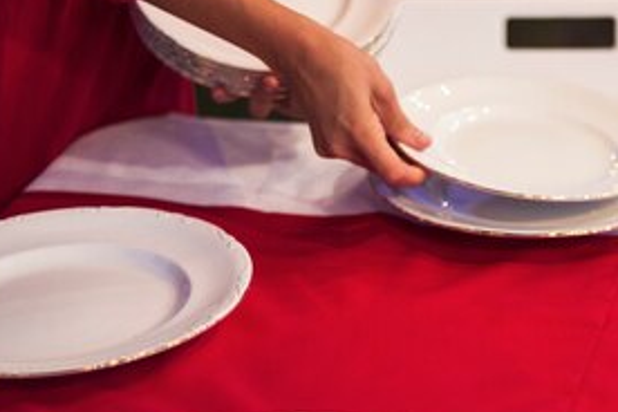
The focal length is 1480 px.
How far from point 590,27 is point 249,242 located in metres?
3.72

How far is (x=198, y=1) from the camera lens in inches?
59.9

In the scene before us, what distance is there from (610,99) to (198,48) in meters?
0.46

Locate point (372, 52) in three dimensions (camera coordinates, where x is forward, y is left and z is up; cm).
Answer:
(166, -7, 17)

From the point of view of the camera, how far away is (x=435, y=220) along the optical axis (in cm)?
143

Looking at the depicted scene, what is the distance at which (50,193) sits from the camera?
165 centimetres

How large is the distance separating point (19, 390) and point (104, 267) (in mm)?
207

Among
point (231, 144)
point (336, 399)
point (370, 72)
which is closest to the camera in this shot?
point (336, 399)

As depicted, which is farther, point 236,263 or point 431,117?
point 431,117

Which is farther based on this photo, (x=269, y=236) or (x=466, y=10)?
(x=466, y=10)

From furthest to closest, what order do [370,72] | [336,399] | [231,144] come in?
[231,144]
[370,72]
[336,399]

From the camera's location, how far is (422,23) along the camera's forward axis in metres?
2.16

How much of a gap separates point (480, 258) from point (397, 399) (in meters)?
0.26

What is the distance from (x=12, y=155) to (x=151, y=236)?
0.44 meters

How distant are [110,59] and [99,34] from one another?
0.03 m

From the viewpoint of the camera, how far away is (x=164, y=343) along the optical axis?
1.23m

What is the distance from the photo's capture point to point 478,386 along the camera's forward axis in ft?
3.92

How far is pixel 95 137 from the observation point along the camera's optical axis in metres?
1.79

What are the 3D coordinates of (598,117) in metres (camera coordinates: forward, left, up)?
(1.63, -0.32, 0.10)

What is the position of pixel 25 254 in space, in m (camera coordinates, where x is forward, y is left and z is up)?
(1.42, 0.26, -0.05)

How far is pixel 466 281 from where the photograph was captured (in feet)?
4.46

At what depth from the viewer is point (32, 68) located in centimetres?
182

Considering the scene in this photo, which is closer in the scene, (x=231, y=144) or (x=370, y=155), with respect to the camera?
(x=370, y=155)
